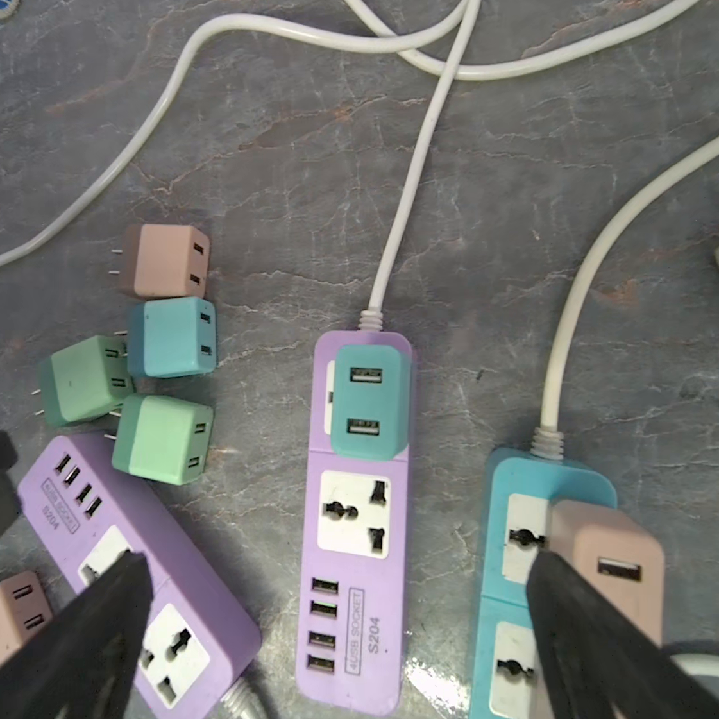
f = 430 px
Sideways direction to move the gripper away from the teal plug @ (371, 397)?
left
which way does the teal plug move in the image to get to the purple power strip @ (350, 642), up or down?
down
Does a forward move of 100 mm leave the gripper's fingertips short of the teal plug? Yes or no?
no
